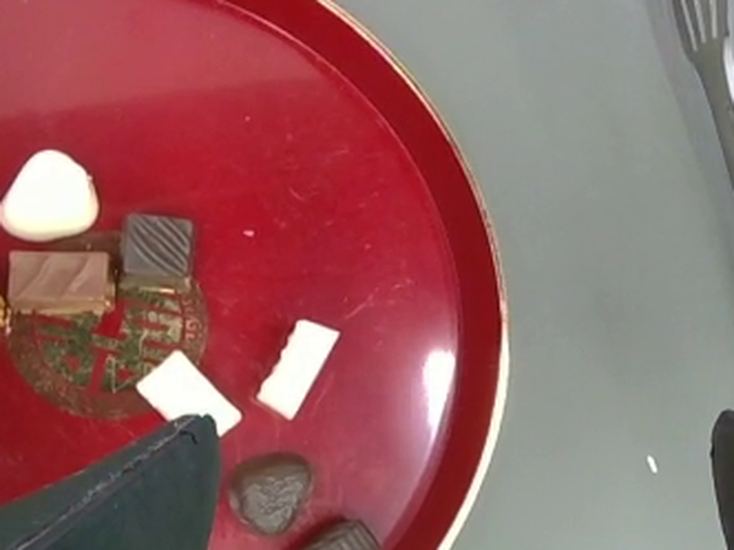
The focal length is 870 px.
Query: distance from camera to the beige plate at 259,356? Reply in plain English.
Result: This photo doesn't show any beige plate.
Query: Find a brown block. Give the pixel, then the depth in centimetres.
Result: 63,281, 31.7 centimeters
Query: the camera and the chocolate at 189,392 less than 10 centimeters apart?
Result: Nope
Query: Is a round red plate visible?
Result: Yep
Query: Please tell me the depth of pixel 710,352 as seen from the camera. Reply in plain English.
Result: Pixel 710,352 sits 40.0 centimeters from the camera.
